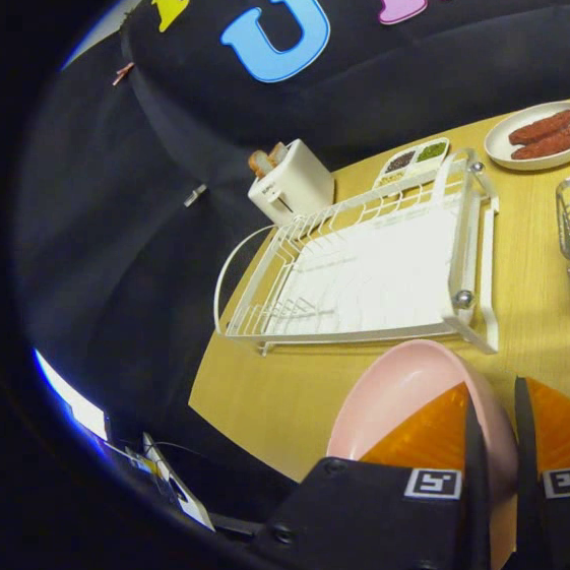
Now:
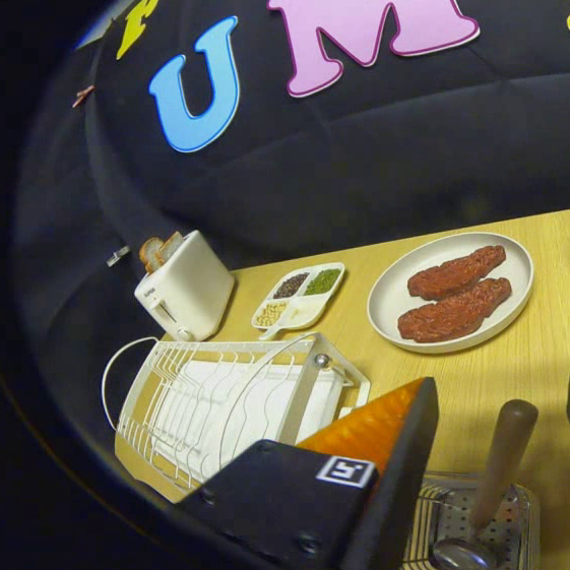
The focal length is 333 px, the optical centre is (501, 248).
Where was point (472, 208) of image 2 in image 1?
[542, 96]
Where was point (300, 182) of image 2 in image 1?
[396, 88]
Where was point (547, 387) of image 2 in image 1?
out of view
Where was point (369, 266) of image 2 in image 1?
[468, 137]
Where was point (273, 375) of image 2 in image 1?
[409, 216]
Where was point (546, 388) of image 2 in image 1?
out of view
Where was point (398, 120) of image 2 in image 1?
[479, 34]
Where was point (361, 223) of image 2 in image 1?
[451, 115]
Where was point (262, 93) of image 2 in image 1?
[353, 25]
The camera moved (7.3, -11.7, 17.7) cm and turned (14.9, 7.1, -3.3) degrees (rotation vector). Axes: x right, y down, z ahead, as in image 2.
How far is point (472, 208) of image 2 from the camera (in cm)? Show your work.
Same point in image 1: (542, 96)
Lens distortion: too large to triangulate
Estimated depth ≈ 60.3 cm
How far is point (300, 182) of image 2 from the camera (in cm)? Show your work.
Same point in image 1: (396, 88)
Lens distortion: too large to triangulate
Estimated depth ≈ 54.1 cm
